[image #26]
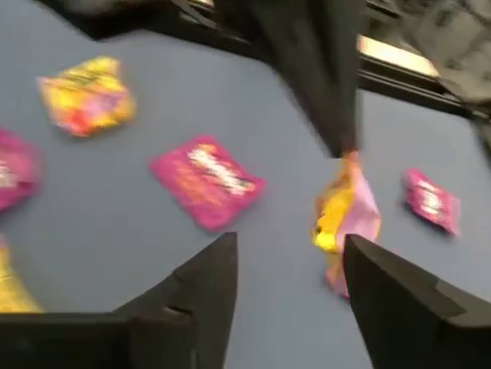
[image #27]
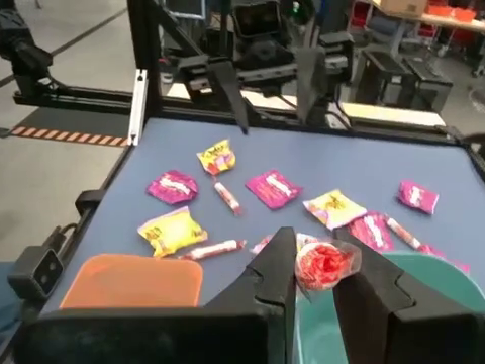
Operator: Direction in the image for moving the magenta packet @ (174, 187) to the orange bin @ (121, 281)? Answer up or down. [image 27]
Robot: Down.
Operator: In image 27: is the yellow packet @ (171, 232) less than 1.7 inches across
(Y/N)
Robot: N.
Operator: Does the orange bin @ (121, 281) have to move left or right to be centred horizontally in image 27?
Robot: Right.
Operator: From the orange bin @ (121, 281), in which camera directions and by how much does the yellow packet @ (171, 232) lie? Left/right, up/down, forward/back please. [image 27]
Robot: Right by 1.2 inches / up by 1.8 inches / forward by 3.1 inches.
